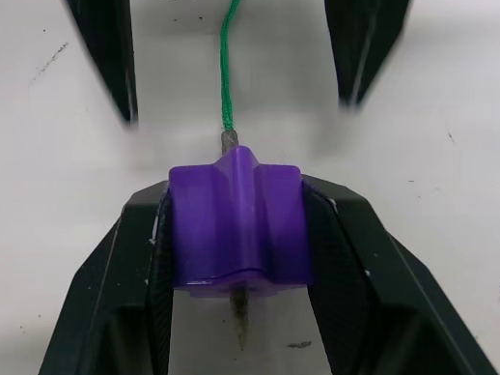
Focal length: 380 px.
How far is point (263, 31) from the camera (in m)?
0.133
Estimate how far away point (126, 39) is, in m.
0.082
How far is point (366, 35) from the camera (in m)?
0.084
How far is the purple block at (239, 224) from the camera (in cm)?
7.9
